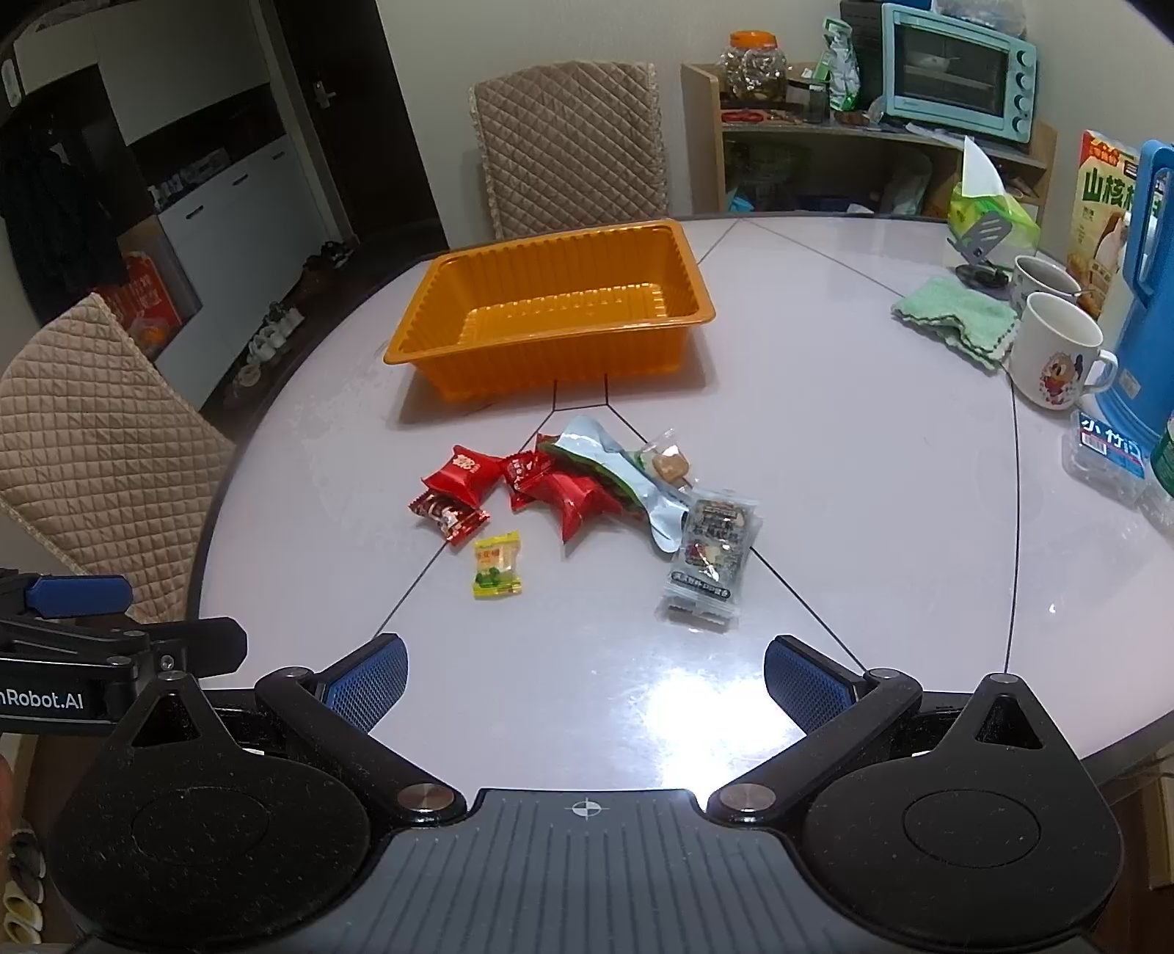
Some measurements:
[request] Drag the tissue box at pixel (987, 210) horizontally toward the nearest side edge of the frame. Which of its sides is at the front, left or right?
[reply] Right.
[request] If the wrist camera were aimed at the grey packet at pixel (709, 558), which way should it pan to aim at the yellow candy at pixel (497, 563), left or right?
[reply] Left.
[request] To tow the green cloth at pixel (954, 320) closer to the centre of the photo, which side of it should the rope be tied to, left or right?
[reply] Left.
